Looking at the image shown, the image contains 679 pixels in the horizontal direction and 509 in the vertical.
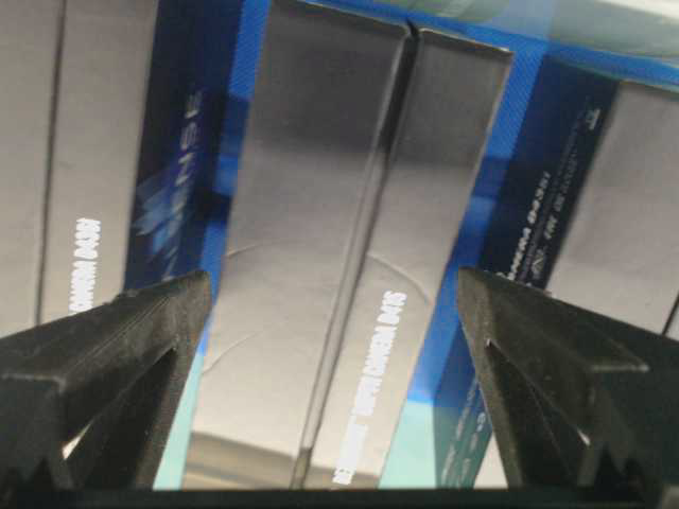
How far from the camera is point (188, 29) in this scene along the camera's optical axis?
0.592ft

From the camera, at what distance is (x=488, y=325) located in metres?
0.140

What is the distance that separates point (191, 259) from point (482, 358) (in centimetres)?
13.7

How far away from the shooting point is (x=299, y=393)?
0.182 meters

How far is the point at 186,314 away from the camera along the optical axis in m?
0.147

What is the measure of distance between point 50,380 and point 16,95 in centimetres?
9.7

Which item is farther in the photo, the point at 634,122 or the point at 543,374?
the point at 634,122

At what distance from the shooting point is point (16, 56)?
0.521 ft

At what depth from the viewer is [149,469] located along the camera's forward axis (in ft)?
0.417

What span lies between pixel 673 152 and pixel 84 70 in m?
0.134

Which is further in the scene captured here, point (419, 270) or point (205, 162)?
point (205, 162)

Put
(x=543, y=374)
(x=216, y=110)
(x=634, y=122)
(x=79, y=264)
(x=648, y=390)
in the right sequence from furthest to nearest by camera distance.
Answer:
(x=216, y=110), (x=79, y=264), (x=634, y=122), (x=543, y=374), (x=648, y=390)

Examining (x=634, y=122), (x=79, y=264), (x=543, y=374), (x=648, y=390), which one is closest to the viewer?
(x=648, y=390)

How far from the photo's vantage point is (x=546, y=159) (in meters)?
0.191

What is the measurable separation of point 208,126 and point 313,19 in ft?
0.305

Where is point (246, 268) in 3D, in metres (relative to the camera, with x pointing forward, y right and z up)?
(0.171, -0.022, -0.001)

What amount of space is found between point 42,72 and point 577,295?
137 mm

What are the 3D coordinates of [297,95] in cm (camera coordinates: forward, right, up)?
(15.3, -0.8, 3.7)

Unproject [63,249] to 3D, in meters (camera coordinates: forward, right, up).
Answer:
(0.174, -0.069, 0.004)

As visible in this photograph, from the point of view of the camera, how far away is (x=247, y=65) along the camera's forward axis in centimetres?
24.2

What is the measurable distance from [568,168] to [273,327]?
83mm

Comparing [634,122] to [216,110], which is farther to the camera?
[216,110]

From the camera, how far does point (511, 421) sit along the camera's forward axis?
128mm
